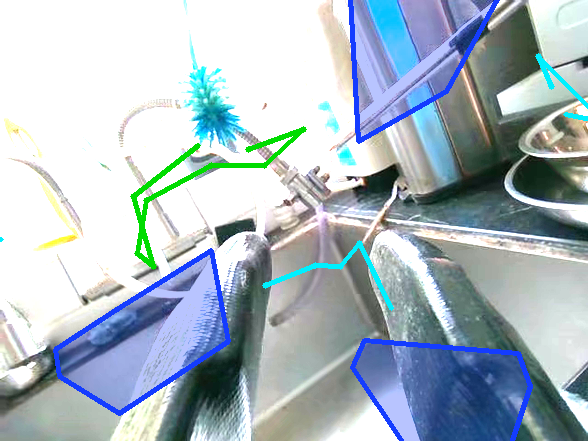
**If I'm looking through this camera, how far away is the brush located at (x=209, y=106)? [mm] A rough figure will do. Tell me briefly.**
Close to 373 millimeters.

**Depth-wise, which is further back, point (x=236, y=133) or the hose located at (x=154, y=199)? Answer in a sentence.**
It's the hose located at (x=154, y=199).

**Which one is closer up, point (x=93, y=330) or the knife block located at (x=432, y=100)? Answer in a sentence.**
The knife block located at (x=432, y=100) is closer to the camera.

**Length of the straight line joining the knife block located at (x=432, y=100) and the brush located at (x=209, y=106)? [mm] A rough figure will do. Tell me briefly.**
About 225 millimeters.

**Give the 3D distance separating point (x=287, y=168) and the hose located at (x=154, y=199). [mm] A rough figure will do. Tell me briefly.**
~204 millimeters

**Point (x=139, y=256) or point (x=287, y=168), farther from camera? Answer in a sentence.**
Point (x=139, y=256) is further.

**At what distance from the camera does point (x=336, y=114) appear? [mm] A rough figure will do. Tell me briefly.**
Around 487 millimeters.

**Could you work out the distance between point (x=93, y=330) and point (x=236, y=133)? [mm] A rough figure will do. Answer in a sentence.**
The distance is about 329 millimeters.

